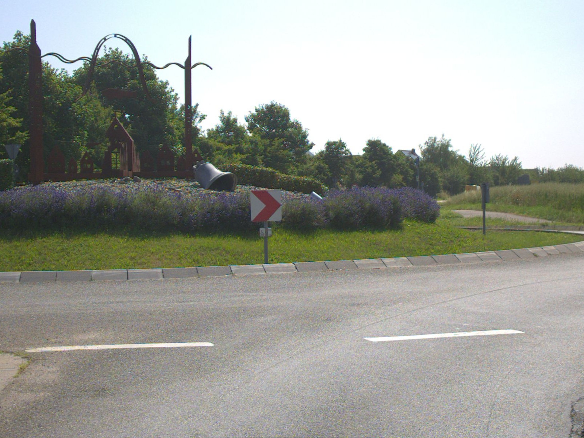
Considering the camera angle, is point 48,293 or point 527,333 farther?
point 48,293

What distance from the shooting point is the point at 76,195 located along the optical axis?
22.3 metres

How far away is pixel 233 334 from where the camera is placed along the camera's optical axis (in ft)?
39.2

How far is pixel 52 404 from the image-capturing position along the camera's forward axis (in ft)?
28.0

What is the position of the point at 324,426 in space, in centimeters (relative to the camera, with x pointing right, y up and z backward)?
(20, -129, -783)

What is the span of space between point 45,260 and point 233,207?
382cm

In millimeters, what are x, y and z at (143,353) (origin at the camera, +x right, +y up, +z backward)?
(-1272, -1153, -10750)

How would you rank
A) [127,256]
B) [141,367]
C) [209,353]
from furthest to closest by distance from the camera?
[127,256] → [209,353] → [141,367]

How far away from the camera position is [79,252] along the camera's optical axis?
816 inches

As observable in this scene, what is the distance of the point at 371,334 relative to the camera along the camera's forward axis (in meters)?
12.0

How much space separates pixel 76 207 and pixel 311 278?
6.44 metres

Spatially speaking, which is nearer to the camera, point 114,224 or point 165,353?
point 165,353

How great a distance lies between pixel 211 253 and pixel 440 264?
3826mm

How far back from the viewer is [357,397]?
879 centimetres

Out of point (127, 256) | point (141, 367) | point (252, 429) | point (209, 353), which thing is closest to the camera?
point (252, 429)

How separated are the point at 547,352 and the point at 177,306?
494 cm

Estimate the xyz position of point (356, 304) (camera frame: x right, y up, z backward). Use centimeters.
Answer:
(73, -97, -1424)

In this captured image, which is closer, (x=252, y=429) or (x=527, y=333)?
(x=252, y=429)

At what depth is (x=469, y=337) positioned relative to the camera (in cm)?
1182

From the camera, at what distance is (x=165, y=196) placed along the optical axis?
22330mm

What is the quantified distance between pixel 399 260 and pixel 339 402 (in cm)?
1097

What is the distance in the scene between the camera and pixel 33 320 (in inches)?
517

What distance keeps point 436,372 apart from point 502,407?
1417 millimetres
